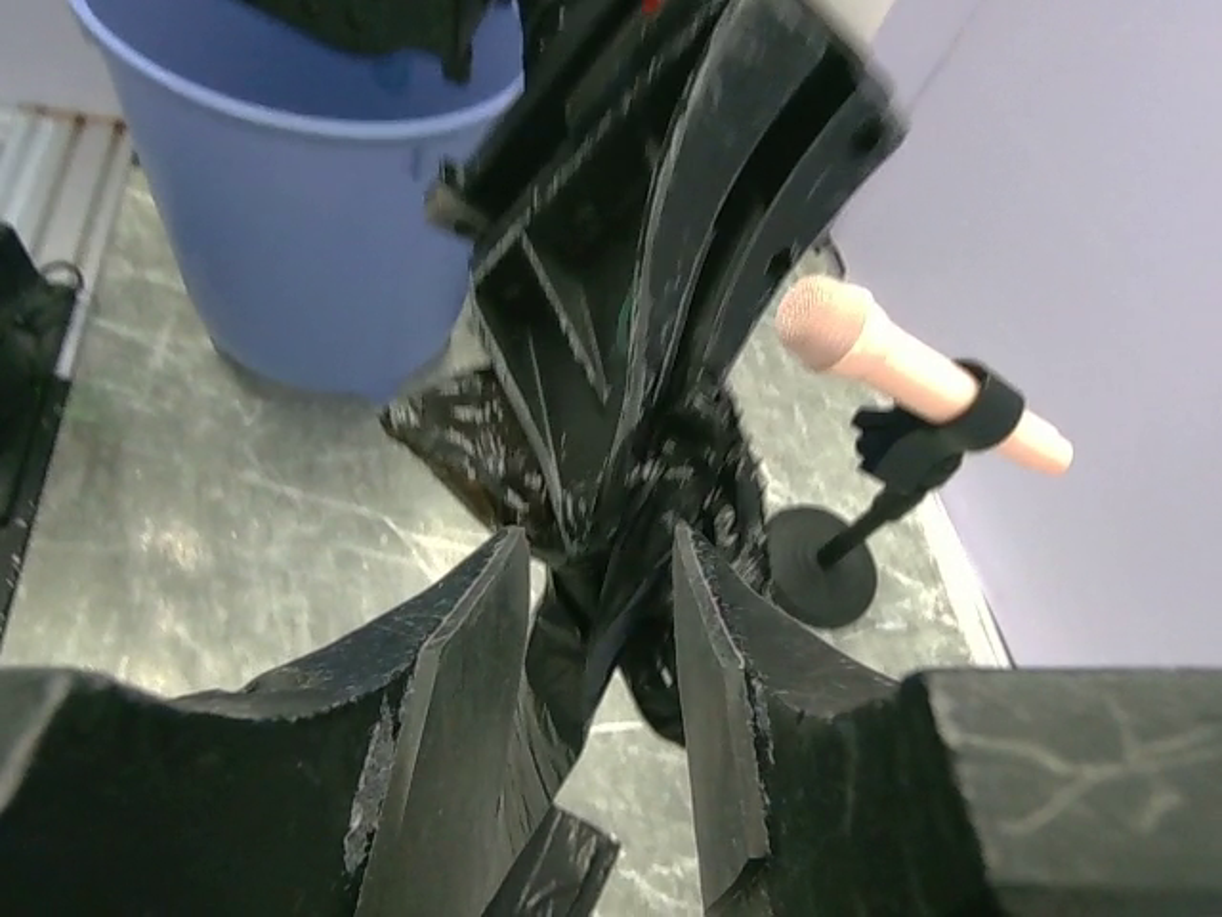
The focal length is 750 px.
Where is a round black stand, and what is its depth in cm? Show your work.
Location: (825, 597)
Opposite edges: (819, 509), (828, 627)
Size in the image = sqrt((828 - 819)^2 + (627 - 509)^2) = 118 px
Physical size ≈ 10.3 cm
Distance from the camera = focal length * physical size / size in the image = 750 * 10.3 / 118 = 65.5 cm
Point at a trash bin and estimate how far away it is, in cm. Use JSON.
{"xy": [291, 151], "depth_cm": 36.7}
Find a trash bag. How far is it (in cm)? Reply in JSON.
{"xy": [684, 142], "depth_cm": 14.9}
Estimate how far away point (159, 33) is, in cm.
44.6
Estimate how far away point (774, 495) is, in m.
0.672
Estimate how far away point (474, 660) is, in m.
0.102
